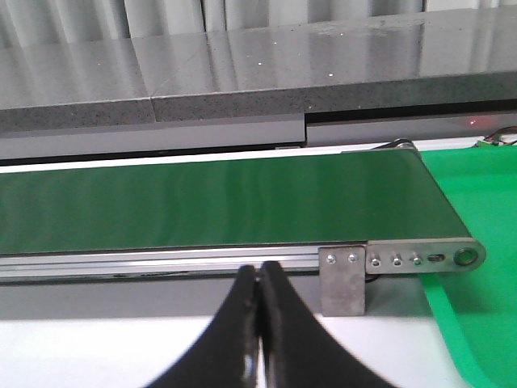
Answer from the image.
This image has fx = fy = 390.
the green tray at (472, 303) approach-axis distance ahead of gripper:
16.6 cm
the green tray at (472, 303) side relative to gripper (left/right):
right
